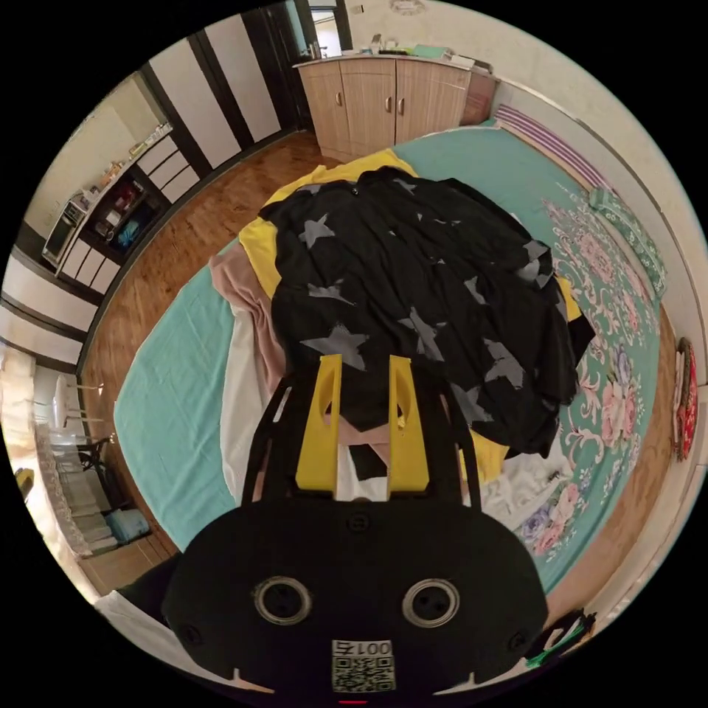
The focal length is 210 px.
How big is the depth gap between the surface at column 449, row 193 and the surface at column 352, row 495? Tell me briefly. Just about 6.9 cm.
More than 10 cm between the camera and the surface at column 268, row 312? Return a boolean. True
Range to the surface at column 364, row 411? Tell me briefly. Around 21.5 cm.
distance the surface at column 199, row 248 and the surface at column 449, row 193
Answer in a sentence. That's roughly 146.2 cm.
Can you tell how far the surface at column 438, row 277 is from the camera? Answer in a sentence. It's roughly 24.9 cm from the lens.
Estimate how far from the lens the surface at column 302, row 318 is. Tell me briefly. Estimated at 23.7 cm.
